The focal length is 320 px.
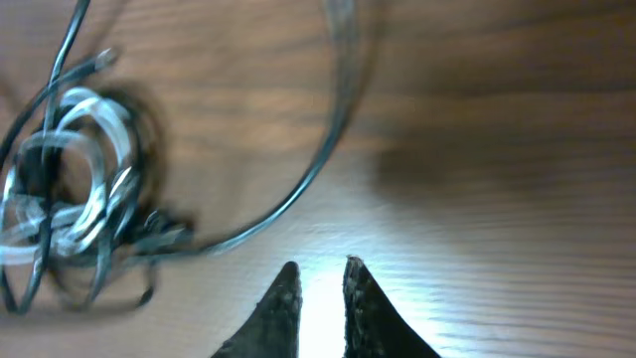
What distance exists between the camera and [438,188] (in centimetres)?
14.0

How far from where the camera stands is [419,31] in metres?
0.14

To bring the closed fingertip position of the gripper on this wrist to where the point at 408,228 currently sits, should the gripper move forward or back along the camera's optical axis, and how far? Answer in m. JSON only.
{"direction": "forward", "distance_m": 0.049}

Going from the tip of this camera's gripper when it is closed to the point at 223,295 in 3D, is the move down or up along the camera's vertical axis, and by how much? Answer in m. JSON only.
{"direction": "down", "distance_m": 0.029}

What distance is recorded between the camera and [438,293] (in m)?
0.14

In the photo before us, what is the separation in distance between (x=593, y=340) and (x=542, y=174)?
2.64 inches

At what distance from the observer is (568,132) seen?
12.5 cm

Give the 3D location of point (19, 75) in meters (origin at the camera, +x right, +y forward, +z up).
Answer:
(-0.200, 0.217, 0.069)

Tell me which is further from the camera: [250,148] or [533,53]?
[250,148]

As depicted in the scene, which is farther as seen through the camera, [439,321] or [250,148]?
[250,148]

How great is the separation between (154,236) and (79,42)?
132 mm

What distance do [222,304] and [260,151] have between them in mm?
86

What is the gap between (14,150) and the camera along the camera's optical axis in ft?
0.72

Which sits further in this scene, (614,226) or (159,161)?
(159,161)

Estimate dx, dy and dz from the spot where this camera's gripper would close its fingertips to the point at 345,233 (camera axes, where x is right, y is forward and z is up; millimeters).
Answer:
(15, 58, 9)

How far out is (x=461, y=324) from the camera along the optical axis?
0.14m

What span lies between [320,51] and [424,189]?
3.19 inches

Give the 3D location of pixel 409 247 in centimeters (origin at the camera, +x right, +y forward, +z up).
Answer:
(4.3, 14.4, -3.1)

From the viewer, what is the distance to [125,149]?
0.624 ft

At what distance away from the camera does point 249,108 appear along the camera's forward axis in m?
0.17

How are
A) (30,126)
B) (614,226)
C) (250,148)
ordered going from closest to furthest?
(614,226) → (250,148) → (30,126)

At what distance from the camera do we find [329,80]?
6.04 inches

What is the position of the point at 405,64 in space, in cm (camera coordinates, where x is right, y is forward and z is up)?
(4.0, 14.3, 5.0)

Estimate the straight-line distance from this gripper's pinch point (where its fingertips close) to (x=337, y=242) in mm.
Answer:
60

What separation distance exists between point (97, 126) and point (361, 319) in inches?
8.05

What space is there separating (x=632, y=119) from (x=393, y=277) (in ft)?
0.36

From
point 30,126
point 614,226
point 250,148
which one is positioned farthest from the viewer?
point 30,126
